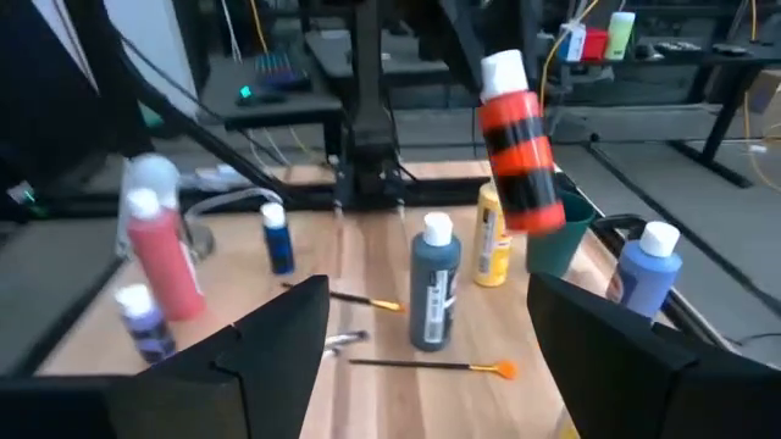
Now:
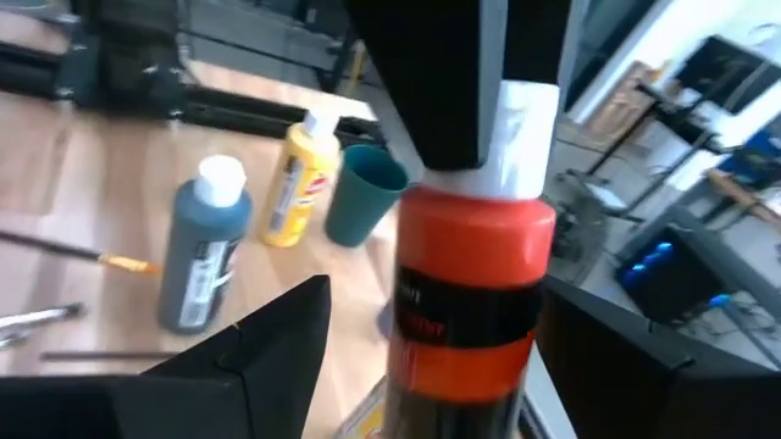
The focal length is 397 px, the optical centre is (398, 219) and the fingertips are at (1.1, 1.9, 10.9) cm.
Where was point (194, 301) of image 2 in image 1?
[432, 321]
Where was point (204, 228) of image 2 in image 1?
[431, 261]
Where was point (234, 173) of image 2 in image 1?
[446, 222]
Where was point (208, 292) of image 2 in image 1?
[440, 312]
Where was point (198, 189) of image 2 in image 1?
[425, 236]
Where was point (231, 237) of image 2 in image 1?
[450, 266]
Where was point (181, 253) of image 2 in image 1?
[419, 284]
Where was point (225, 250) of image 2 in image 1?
[447, 277]
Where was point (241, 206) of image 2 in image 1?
[453, 244]
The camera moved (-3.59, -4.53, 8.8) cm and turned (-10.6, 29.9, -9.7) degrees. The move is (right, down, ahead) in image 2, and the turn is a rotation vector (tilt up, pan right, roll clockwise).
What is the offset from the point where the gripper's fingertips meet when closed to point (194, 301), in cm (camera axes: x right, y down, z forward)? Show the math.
Same point in image 1: (432, 321)
Lens distortion: small
With the camera's turn undone = (432, 321) rotated by (10.6, -29.9, 9.7) degrees = (202, 237)
Disparity in y = 237 - 301 = -64 px
Pixels from centre = 237 - 219 = 18 px
Depth = (focal length × move down - pixels from centre × move ahead) / disparity = (397 × (-4.53) - 18 × 8.8) / (-64) = (-1798.41 - 158.4) / (-64) = -1956.81 / (-64) = 30.6 cm
Right of the camera ≈ -15.9 cm
Down from the camera ≈ 6.4 cm
Offset = (right, down, depth) - fingertips = (-15.9, 6.4, 30.6) - (1.1, 1.9, 10.9) = (-17.0, 4.5, 19.7) cm
Would the fingertips close on that exact spot? no
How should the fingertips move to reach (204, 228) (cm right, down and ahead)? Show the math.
Same point in image 1: (431, 261)
Lens distortion: small
With the camera's turn undone = (431, 261) rotated by (10.6, -29.9, 9.7) degrees = (210, 173)
Disparity in y = 173 - 228 = -55 px
Pixels from centre = 173 - 219 = -46 px
Depth = (focal length × move down - pixels from centre × move ahead) / disparity = (397 × (-4.53) - (-46) × 8.8) / (-55) = (-1798.41 - (-404.8)) / (-55) = -1393.61 / (-55) = 25.3 cm
Right of the camera = (x - centre x) × depth / focal length = (204 - 398) × 25.3 / 397 = -12.4 cm
Down from the camera = (y - centre y) × depth / focal length = (228 - 219) × 25.3 / 397 = 0.6 cm
Offset = (right, down, depth) - fingertips = (-12.4, 0.6, 25.3) - (1.1, 1.9, 10.9) = (-13.5, -1.3, 14.4) cm
Would the fingertips close on that exact spot? no
